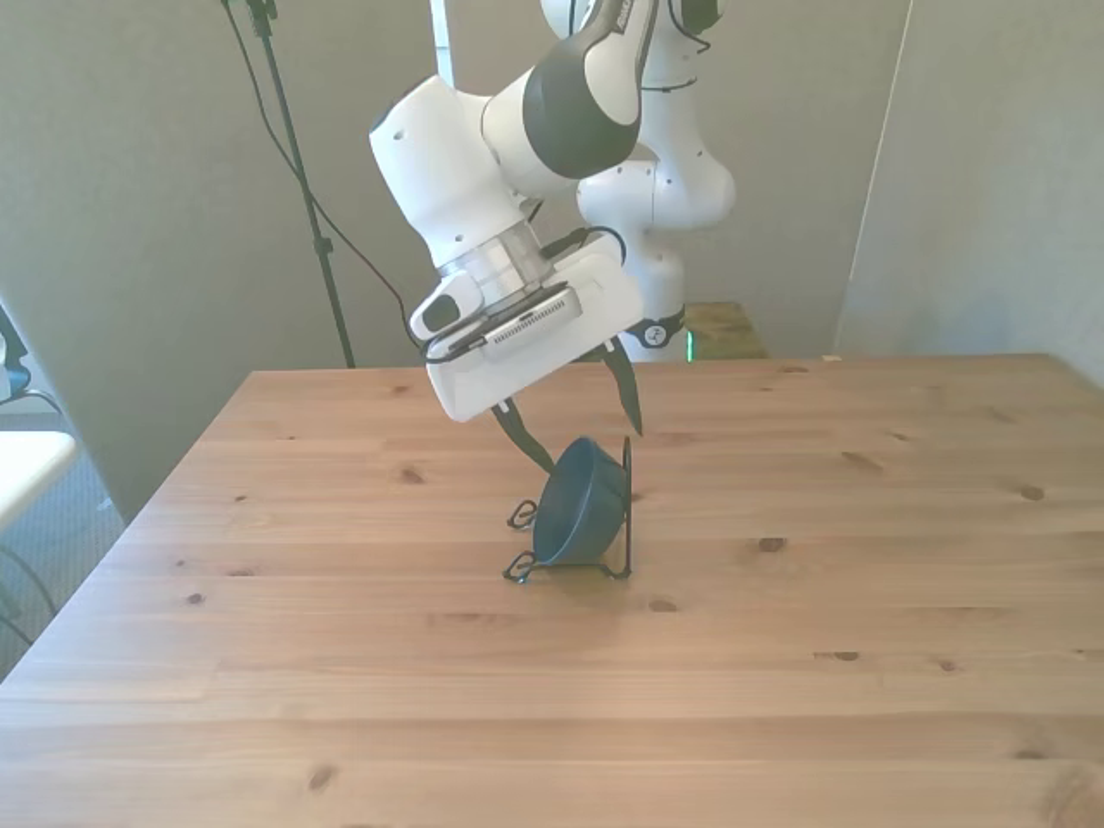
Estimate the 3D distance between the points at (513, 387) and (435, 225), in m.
0.151
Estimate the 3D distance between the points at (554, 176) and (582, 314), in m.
0.115
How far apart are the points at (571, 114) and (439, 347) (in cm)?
20.9
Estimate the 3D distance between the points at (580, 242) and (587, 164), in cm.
7.5
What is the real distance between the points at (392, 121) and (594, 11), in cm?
19.1
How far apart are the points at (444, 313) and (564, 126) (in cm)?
17.1
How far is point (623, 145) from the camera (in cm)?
52.9
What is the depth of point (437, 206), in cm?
52.4
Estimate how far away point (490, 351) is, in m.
0.585
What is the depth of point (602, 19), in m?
0.537
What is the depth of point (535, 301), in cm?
56.8
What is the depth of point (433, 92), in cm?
51.4
